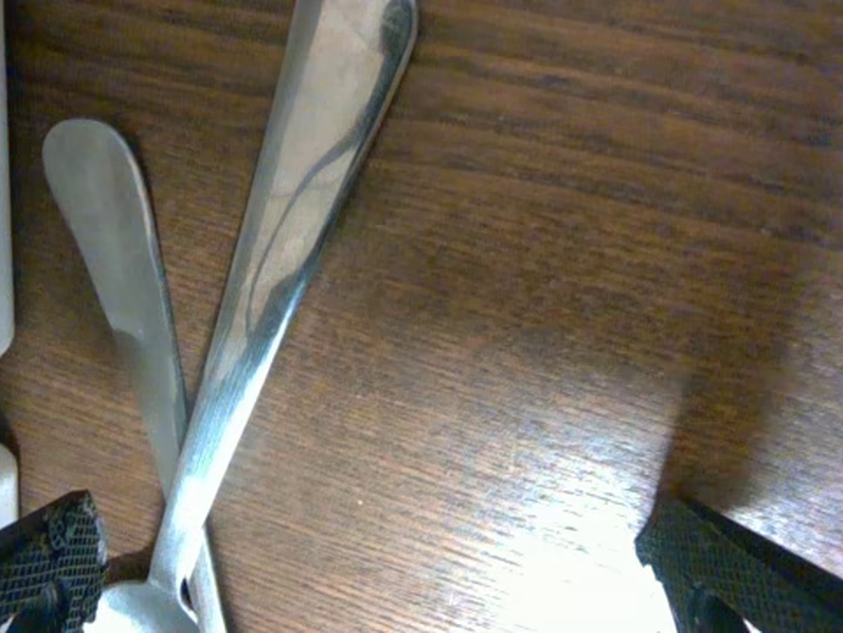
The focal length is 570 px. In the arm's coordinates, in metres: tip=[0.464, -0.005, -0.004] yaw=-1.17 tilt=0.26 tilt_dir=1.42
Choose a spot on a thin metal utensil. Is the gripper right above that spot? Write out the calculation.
Thin metal utensil: at (92, 169)
Going straight down, the gripper lands at: (391, 483)
Gap right in the image: about -0.055 m
Gap up in the image: about 0.056 m
Image right, in the arm's axes = (cos(yaw), sin(yaw)) = (cos(-1.17), sin(-1.17)) = (0.390, -0.921)
Image up, in the arm's axes = (-sin(yaw), cos(yaw)) = (0.921, 0.390)
Move = gap right * image right + gap up * image up = -0.055 * (0.390, -0.921) + 0.056 * (0.921, 0.390) = (0.030, 0.072) m
Target = tip + move = (0.464, -0.005) + (0.030, 0.072) = (0.494, 0.067) m
Distance to move = sqrt(0.030^2 + 0.072^2) = 0.078 m
Lined up (within 0.02 m)? 0.078 >= 0.02, so no
